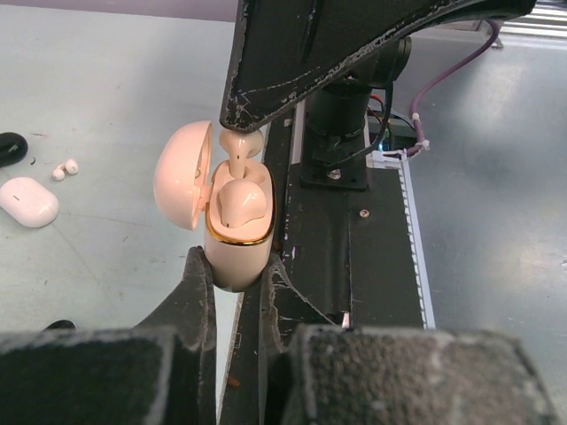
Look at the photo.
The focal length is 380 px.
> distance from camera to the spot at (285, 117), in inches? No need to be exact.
20 in
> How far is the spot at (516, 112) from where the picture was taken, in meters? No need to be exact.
0.52 m
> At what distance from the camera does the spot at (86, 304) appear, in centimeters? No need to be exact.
30 cm
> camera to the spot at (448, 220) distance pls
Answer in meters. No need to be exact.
0.39 m
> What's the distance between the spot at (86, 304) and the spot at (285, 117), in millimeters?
328 mm
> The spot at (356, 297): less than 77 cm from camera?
yes
